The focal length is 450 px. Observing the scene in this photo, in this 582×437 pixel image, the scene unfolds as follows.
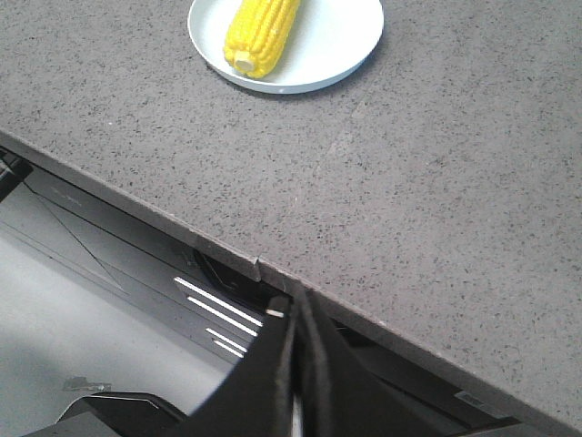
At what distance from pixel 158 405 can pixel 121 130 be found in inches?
36.62

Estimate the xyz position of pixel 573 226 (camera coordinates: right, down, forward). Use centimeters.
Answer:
(21.0, 1.4, 33.3)

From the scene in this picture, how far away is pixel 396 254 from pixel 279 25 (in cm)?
22.0

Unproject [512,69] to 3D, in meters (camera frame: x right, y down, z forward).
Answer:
(0.206, -0.127, 0.415)

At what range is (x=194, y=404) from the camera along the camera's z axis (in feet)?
3.66

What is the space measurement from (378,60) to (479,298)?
9.35 inches

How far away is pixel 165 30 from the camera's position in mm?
448

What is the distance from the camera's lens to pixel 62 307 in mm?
1239

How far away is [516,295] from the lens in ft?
1.01

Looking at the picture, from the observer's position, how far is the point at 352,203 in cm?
34.5

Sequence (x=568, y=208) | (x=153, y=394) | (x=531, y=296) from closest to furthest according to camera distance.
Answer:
(x=531, y=296) → (x=568, y=208) → (x=153, y=394)

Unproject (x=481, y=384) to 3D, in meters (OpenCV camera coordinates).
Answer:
(0.122, 0.111, 0.285)

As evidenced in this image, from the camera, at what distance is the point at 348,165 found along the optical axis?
36.3 cm

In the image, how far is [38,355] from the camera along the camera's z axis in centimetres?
117.8

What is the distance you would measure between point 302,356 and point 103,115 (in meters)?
0.36

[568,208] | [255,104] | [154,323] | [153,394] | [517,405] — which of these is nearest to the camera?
[517,405]

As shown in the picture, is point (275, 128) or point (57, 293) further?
point (57, 293)

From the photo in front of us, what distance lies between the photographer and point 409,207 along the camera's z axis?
13.48 inches

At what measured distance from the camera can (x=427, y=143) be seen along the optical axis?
37.3cm

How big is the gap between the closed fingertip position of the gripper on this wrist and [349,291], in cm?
19.8

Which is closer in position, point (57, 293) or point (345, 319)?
point (345, 319)

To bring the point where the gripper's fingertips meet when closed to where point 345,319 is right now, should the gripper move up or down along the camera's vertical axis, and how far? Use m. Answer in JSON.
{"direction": "down", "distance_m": 0.047}

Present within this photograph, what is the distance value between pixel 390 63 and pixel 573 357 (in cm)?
28.1

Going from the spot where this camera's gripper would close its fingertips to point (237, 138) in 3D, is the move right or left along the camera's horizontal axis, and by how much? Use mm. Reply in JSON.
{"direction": "left", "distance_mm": 46}

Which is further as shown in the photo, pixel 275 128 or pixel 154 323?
pixel 154 323

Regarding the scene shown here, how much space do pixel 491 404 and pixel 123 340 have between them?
108.2cm

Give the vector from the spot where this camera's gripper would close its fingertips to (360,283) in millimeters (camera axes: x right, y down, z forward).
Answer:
(47, 21, 195)
